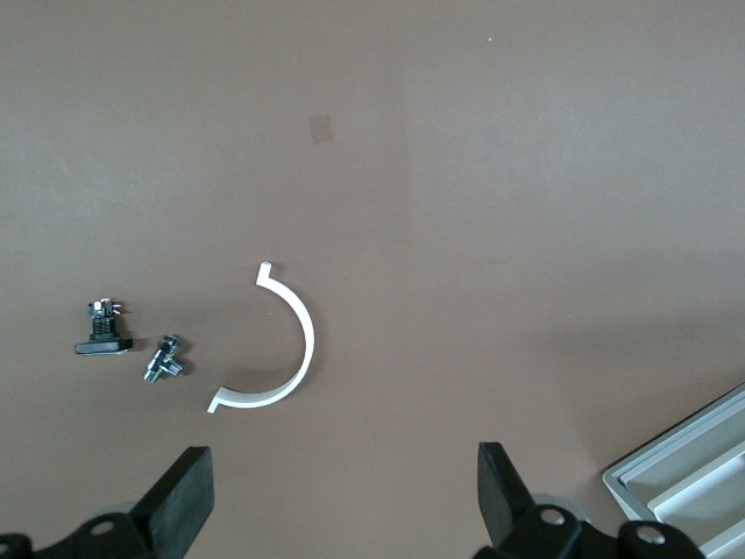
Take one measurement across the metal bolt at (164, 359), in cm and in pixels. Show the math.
Actual size ≈ 3.7 cm
Edge pixels: (154, 354), (182, 369)
Size in pixels = √((182 − 154)² + (369 − 354)²) = 32 px
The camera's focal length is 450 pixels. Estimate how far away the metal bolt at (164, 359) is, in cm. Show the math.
Distance = focal length × actual size ÷ size in pixels = 450 × 3.7 ÷ 32 = 52.0 cm
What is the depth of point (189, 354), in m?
0.55
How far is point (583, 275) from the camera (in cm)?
54.9
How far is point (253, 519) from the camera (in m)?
0.59
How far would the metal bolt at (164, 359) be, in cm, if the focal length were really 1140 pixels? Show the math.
Distance = focal length × actual size ÷ size in pixels = 1140 × 3.7 ÷ 32 = 131.8 cm
